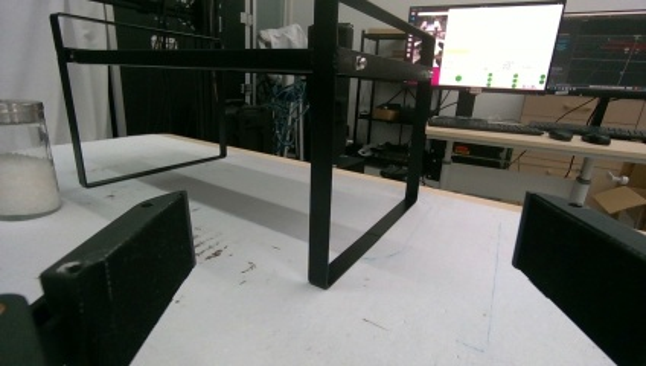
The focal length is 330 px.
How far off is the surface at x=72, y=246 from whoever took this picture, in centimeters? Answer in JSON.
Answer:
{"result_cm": 25.3}
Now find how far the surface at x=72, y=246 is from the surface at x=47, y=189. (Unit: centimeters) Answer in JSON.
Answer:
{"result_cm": 8.7}
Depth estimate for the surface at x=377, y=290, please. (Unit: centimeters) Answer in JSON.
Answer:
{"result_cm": 21.9}
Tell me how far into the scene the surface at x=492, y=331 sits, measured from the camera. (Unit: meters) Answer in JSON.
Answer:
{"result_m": 0.187}
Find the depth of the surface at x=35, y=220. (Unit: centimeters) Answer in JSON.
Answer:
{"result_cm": 29.1}
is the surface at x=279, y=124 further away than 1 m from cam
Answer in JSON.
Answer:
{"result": true}
